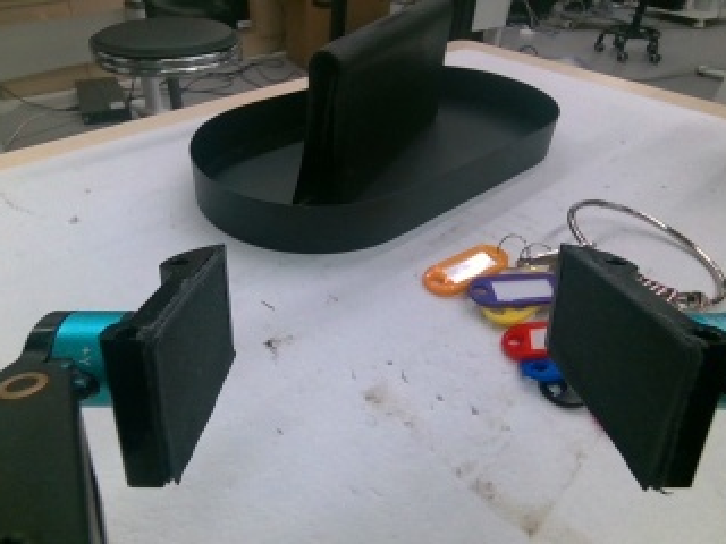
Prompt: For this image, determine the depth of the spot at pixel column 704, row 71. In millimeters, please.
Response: Approx. 2829 mm.

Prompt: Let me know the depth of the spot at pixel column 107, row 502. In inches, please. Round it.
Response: Approx. 6 in.

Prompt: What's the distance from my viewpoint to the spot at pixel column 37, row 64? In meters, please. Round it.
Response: Approx. 1.46 m.

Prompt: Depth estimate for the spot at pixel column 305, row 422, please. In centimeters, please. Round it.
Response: Approx. 18 cm.

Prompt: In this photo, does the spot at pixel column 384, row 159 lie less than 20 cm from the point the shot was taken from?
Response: No.

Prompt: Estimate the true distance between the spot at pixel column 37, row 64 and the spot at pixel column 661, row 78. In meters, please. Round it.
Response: Approx. 2.94 m.

